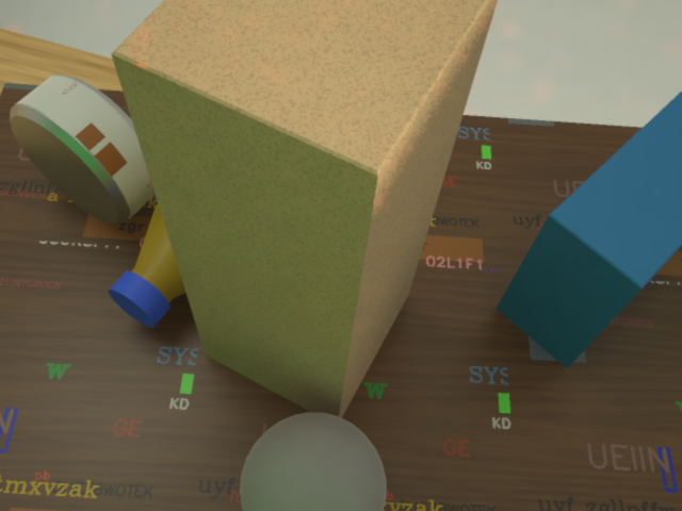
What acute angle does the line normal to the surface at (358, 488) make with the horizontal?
roughly 54°
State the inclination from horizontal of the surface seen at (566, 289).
roughly 90°
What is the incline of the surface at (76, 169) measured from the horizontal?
roughly 90°
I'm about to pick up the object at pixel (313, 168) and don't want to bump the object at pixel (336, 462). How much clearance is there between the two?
roughly 0.6 centimetres
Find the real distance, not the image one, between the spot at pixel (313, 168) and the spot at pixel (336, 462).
roughly 15.5 centimetres
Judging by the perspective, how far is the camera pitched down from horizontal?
roughly 60°
